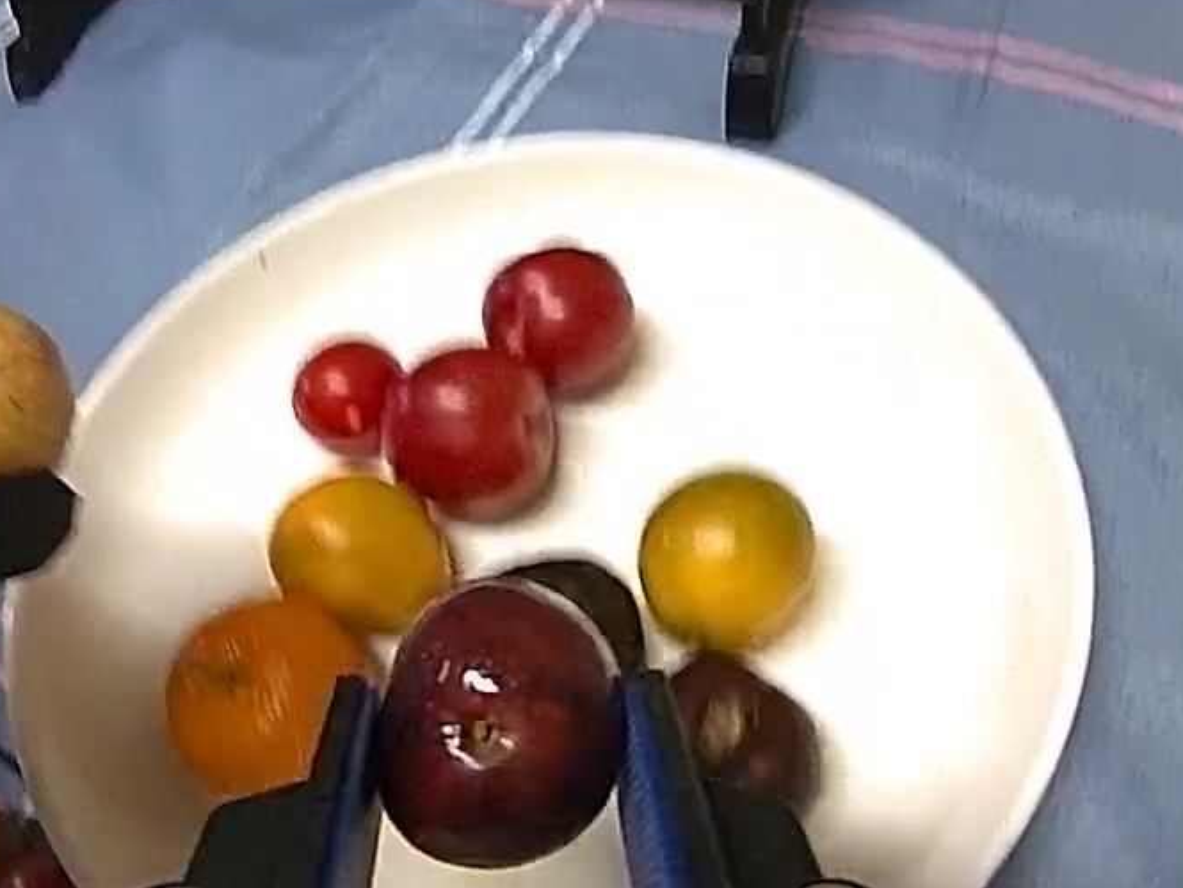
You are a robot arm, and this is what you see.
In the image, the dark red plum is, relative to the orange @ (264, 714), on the right.
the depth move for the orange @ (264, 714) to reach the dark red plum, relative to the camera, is closer
